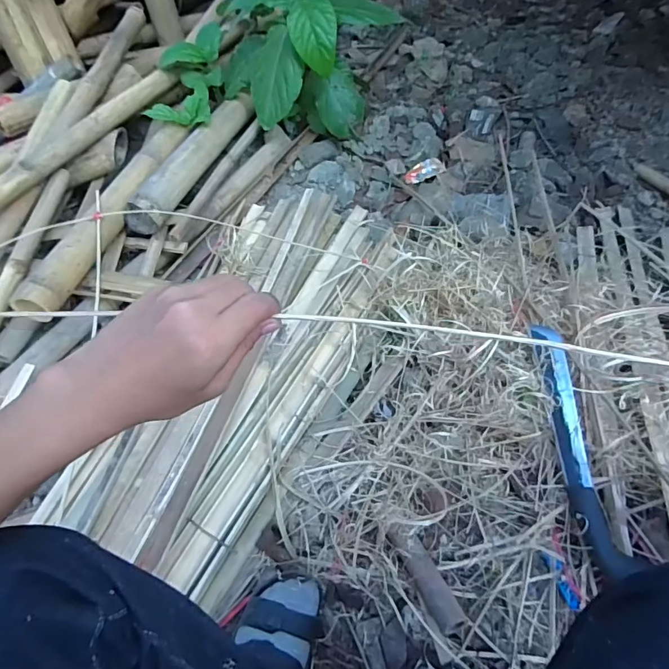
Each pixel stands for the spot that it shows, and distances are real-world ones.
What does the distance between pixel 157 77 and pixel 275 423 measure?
0.94 meters

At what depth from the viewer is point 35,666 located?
25.2 centimetres

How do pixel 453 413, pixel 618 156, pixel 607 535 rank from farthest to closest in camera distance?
pixel 618 156
pixel 453 413
pixel 607 535

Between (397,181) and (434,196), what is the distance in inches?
4.74

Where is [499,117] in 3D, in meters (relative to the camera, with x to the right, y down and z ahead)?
(0.477, -0.626, 1.297)

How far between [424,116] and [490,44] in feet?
1.60

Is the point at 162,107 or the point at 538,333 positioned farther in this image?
the point at 162,107

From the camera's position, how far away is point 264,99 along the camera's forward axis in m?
1.08

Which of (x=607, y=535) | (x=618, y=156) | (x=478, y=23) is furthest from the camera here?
(x=478, y=23)

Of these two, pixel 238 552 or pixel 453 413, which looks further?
pixel 453 413

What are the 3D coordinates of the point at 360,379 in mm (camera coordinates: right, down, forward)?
(47, 83, 818)

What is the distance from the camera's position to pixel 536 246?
1030 millimetres

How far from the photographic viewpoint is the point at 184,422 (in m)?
0.72

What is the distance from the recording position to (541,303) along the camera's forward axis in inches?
32.20

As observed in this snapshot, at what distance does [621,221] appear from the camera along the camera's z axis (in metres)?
1.05

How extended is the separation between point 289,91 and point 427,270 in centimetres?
55.9

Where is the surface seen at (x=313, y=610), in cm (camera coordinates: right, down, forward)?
(-2.8, 36.4, 59.2)

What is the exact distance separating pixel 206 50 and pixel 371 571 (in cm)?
121.4

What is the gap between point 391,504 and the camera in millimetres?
673

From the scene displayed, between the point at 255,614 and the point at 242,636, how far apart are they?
0.090ft

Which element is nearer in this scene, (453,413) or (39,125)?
(453,413)

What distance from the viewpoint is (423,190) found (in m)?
1.15

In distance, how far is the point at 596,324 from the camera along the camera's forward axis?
0.77 m
